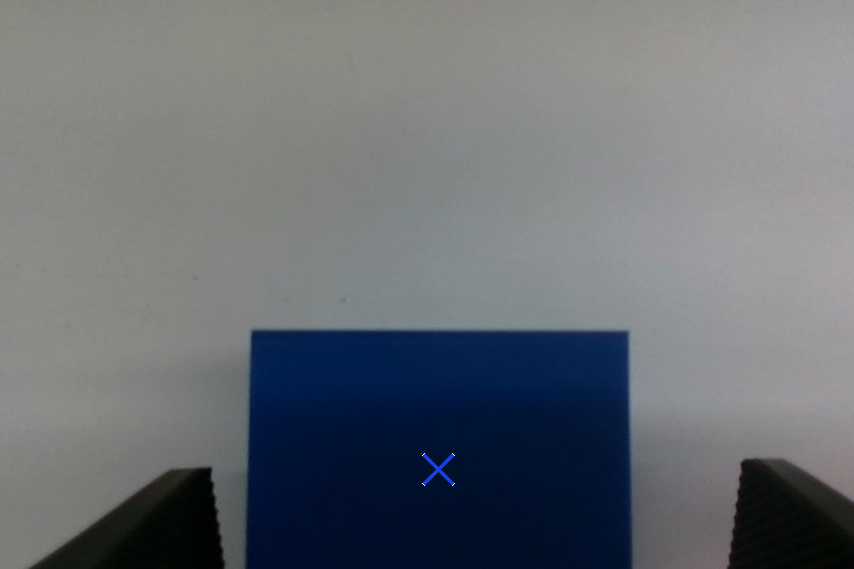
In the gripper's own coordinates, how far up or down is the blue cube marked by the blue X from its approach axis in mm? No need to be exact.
up 18

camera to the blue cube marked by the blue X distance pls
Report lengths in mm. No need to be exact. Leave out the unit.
100

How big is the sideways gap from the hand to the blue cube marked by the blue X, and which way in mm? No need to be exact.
left 7

